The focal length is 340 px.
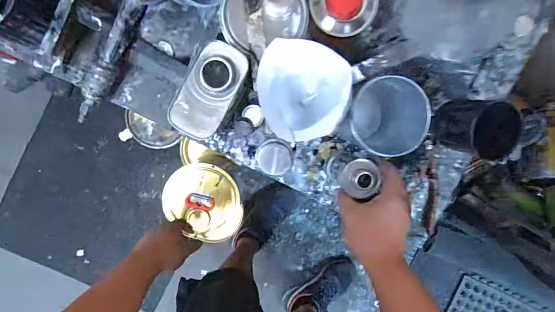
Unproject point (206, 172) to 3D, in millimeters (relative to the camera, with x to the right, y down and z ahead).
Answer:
(-150, 35, 707)

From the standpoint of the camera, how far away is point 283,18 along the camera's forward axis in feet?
1.330

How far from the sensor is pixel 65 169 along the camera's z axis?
1083mm

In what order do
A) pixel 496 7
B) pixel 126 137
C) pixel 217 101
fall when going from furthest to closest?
pixel 126 137 > pixel 217 101 > pixel 496 7

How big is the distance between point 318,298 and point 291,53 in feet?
2.941

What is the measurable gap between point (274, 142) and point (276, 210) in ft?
1.929

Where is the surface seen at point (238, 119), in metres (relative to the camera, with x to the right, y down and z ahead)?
(-0.065, -0.061, 0.556)

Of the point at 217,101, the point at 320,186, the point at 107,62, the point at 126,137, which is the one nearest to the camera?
the point at 217,101

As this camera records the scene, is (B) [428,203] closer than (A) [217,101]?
No

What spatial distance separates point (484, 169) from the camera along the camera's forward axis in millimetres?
892

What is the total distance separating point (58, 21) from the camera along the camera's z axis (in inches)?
17.52

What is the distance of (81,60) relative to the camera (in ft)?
1.716

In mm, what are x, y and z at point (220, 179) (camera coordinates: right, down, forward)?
(-121, 51, 718)

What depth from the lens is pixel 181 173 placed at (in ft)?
2.327

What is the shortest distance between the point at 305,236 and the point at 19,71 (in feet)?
3.460

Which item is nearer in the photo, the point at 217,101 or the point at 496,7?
the point at 496,7

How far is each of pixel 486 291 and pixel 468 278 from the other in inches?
2.92

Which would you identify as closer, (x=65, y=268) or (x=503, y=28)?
(x=503, y=28)

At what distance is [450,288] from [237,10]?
1241 mm

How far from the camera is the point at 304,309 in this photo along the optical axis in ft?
3.450

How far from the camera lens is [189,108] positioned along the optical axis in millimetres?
380

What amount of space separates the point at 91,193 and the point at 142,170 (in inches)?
7.46

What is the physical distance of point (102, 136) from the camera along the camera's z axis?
107.4 cm
